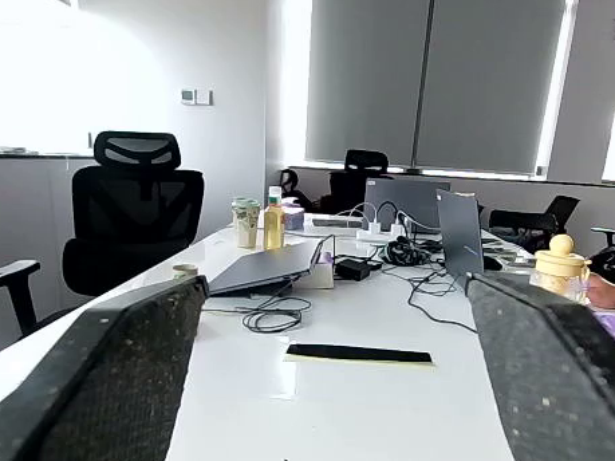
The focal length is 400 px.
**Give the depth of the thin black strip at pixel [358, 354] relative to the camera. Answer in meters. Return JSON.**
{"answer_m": 0.602}

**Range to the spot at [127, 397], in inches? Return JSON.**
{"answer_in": 2.6}

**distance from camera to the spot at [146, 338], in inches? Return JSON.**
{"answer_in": 2.9}

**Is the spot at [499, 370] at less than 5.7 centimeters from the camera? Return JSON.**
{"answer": false}

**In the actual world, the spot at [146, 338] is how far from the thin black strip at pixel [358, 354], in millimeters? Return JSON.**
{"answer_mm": 566}

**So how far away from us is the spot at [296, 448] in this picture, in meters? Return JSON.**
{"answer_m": 0.399}

